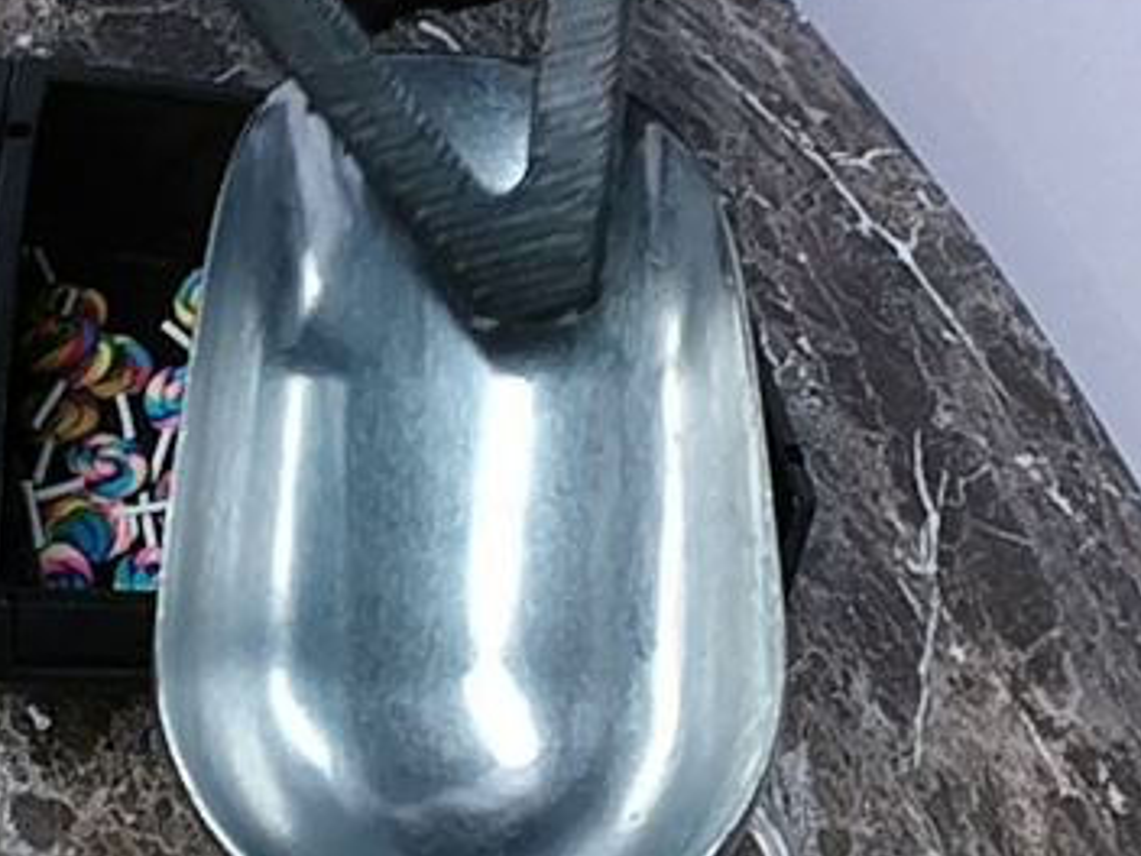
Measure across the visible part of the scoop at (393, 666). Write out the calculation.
Real size ≈ 6.5 cm
Opposite edges: (155, 655), (780, 685)
Apparent size = sqrt((780 - 155)^2 + (685 - 655)^2) = 626 px
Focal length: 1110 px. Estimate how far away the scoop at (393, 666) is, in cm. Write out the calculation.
Distance from the camera = focal length * real size / apparent size = 1110 * 6.5 / 626 = 11.5 cm
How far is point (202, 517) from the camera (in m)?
0.121
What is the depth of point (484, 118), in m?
0.142
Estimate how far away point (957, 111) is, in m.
0.641
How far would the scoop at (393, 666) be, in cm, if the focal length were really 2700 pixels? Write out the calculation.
Distance from the camera = focal length * real size / apparent size = 2700 * 6.5 / 626 = 28.0 cm
